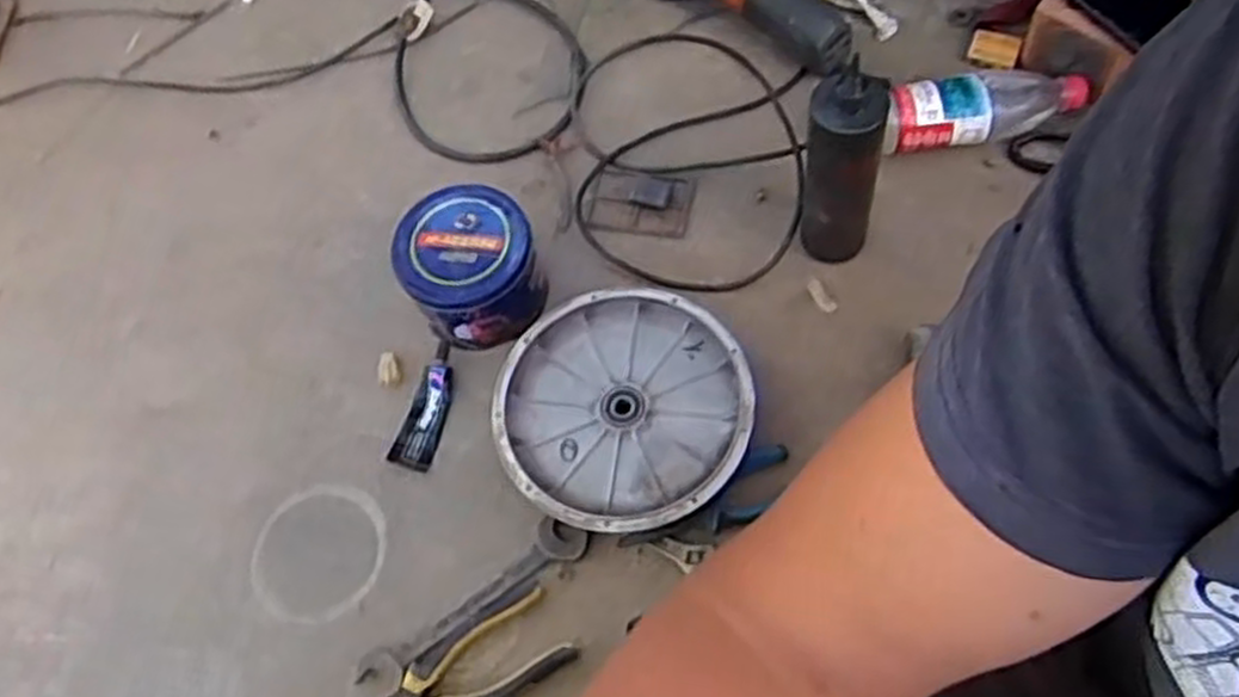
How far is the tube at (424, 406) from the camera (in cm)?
87.2
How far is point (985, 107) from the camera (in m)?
0.839
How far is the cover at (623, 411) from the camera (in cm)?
81.6
